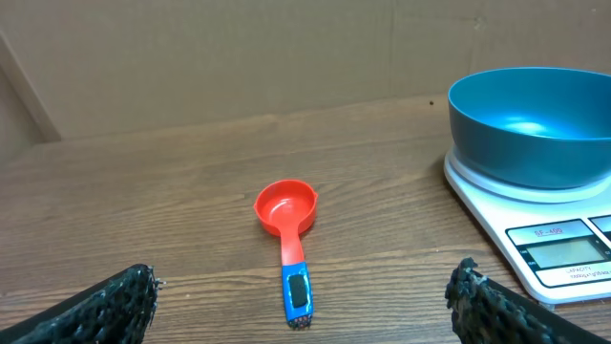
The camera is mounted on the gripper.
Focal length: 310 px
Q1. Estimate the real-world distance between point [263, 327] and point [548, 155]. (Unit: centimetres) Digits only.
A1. 26.2

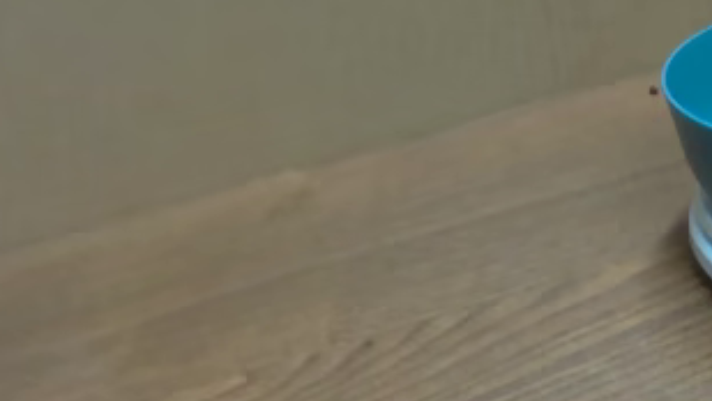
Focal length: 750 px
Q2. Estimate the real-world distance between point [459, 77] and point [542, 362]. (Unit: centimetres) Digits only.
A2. 31.2

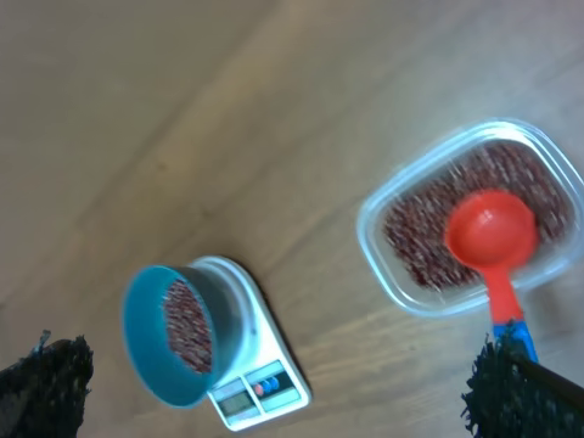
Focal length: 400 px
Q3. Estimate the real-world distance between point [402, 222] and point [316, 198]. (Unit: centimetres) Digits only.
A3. 12.1

